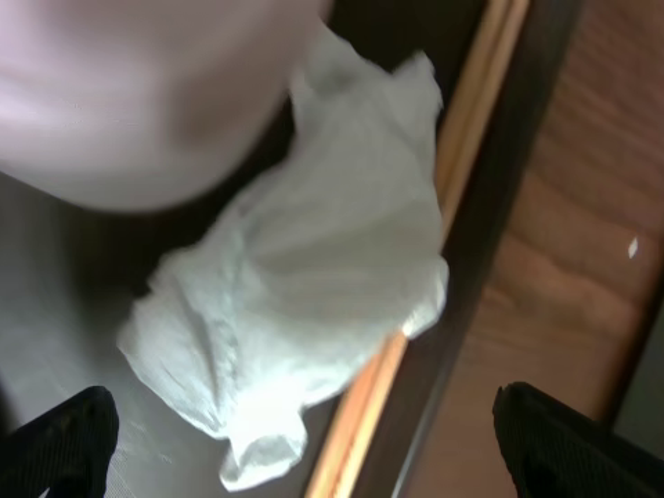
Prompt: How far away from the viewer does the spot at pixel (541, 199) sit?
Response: 6.8 inches

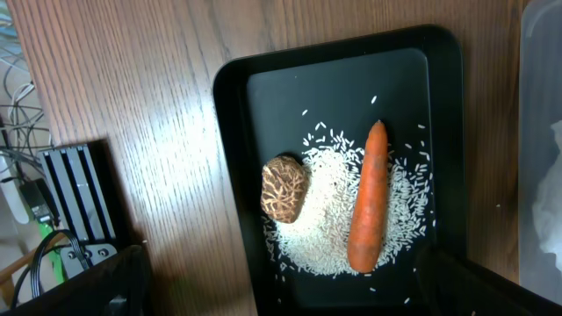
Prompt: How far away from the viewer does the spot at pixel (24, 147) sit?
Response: 42.1 inches

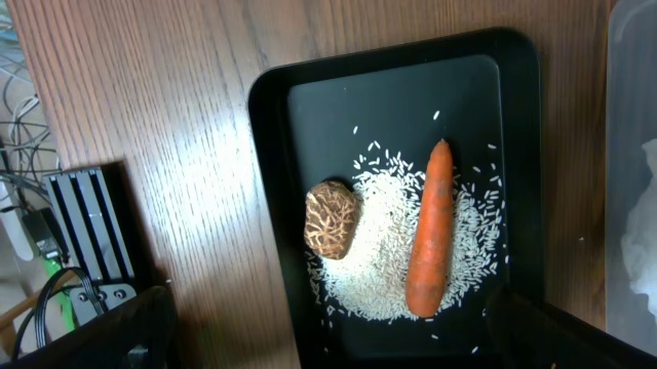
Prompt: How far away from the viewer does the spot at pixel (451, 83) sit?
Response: 9.4 inches

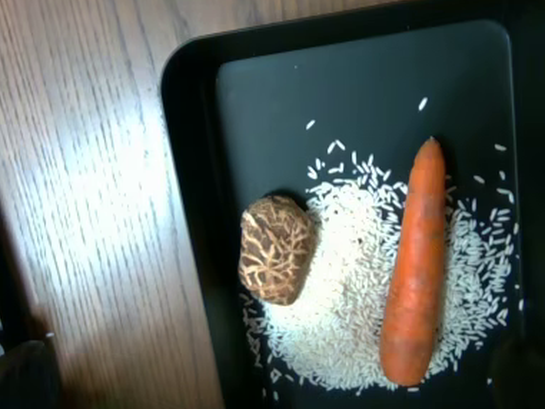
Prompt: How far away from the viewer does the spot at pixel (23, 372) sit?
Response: 3.3 inches

